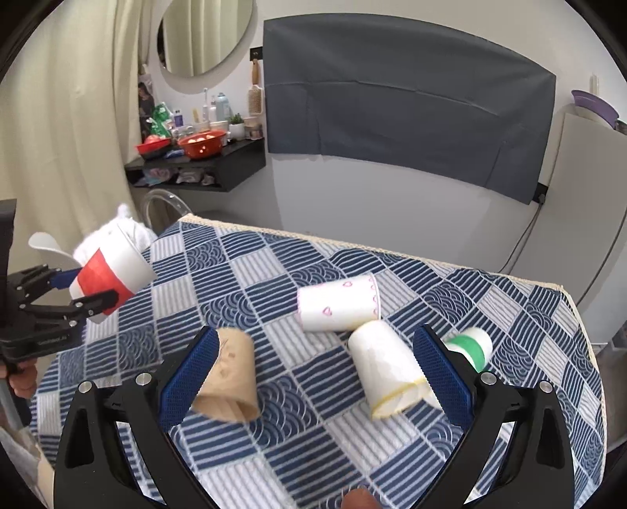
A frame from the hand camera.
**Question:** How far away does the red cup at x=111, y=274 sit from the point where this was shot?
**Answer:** I'd estimate 16.5 centimeters.

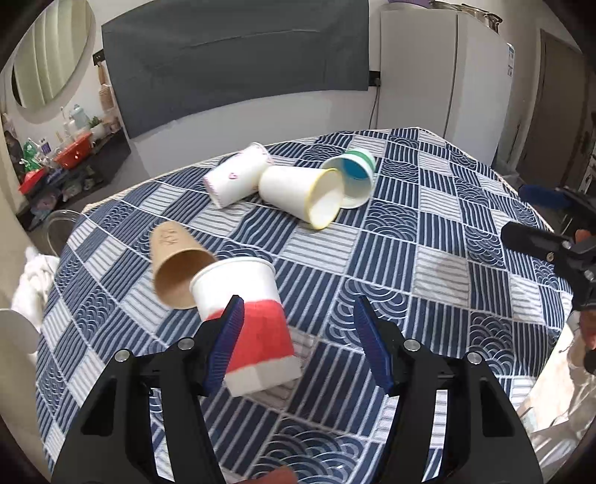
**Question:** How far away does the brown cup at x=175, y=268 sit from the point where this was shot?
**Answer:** I'd estimate 23.8 centimeters.

